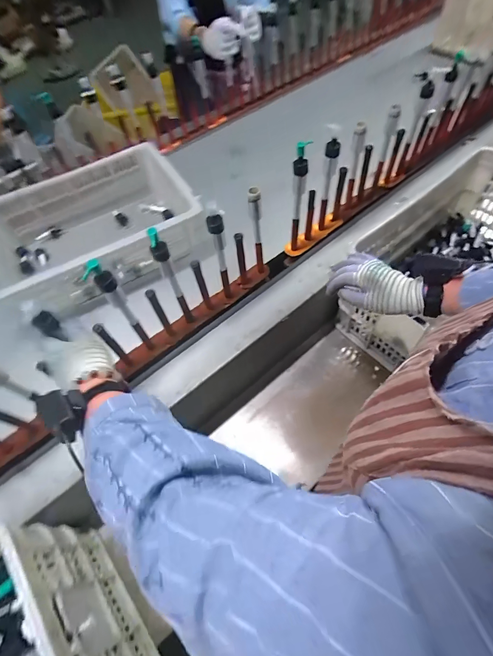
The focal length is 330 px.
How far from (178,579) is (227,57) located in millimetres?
1257

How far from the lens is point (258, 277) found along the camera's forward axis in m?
0.761

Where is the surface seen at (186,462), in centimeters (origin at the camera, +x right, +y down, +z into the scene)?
(-5.2, 11.6, 28.1)

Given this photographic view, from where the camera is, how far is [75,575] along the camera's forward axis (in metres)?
0.552

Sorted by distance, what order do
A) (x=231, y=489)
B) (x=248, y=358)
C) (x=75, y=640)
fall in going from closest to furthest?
(x=231, y=489) → (x=75, y=640) → (x=248, y=358)

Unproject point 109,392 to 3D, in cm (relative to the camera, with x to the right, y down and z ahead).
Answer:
(-16.3, 7.7, 38.7)

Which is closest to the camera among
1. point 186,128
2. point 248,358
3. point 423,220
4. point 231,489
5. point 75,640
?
point 231,489

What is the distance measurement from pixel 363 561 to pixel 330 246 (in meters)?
0.770

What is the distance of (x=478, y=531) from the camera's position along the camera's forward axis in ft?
0.405

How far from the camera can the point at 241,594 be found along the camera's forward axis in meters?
0.169

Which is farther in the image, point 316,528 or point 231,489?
point 231,489

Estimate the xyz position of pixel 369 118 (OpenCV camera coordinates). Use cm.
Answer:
(49.7, -84.5, 131.5)

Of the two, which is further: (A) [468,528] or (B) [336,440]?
(B) [336,440]

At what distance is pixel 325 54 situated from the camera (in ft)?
3.920

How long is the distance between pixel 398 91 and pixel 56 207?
1.354m

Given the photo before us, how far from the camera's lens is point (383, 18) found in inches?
48.82

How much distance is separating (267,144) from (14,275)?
93.9cm

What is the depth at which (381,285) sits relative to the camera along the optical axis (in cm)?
55.0

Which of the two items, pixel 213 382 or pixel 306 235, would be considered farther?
pixel 306 235

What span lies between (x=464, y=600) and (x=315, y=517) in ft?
0.263

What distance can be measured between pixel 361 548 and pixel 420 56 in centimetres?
175.3

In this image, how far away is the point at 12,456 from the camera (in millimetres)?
586

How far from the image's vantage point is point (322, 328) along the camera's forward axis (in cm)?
88.7
